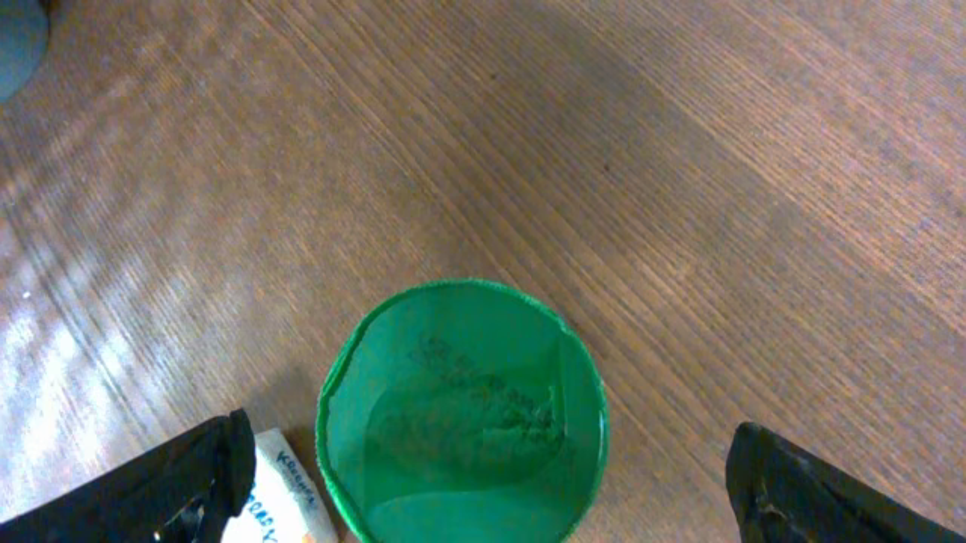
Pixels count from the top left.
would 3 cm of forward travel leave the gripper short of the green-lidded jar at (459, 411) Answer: nope
